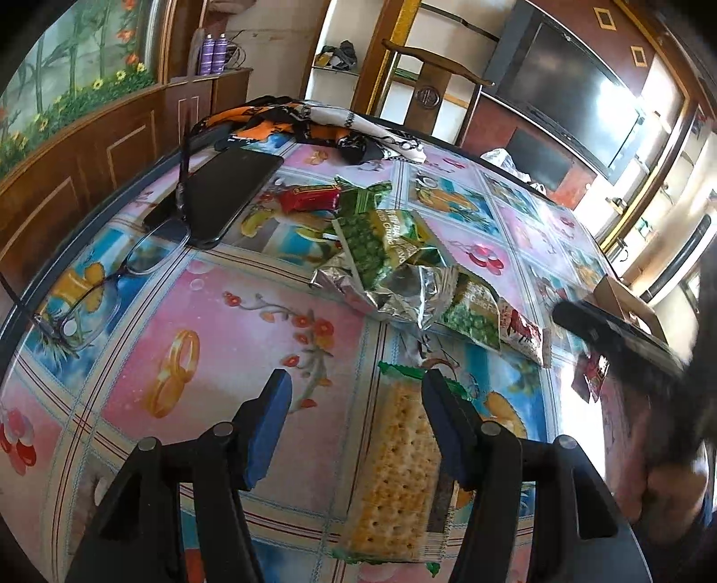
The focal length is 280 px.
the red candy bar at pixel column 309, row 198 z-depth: 223 mm
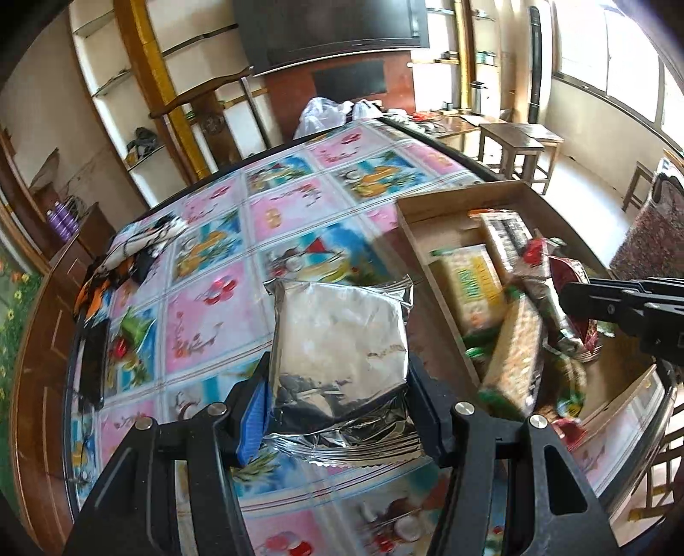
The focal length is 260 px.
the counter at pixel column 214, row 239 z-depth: 377 mm
